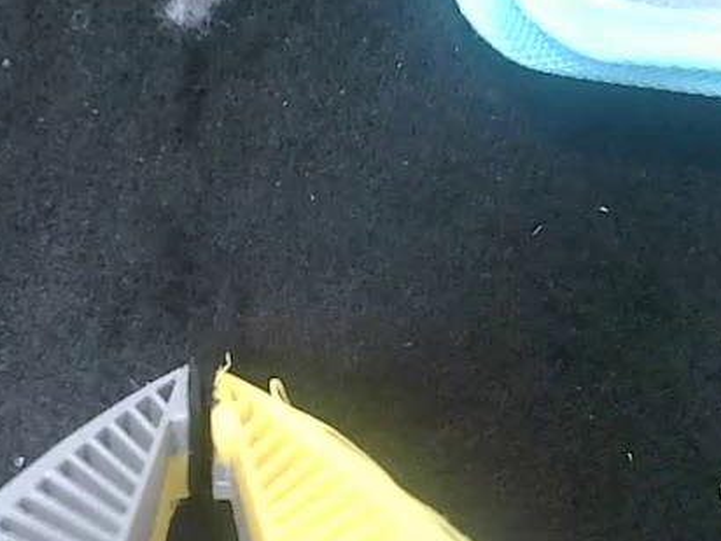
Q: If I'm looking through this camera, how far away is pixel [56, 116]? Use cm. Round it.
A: The estimated depth of pixel [56, 116] from the camera is 16 cm.
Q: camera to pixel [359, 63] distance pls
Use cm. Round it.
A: From the lens, pixel [359, 63] is about 16 cm away.
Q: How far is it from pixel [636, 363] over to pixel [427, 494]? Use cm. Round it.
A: The 3D distance between pixel [636, 363] and pixel [427, 494] comes to 5 cm.
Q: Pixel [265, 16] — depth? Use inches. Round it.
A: From the viewpoint of this photo, pixel [265, 16] is 7 in away.
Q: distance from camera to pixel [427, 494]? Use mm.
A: Seen from the camera, pixel [427, 494] lies at a depth of 147 mm.
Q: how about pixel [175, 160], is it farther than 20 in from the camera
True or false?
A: false
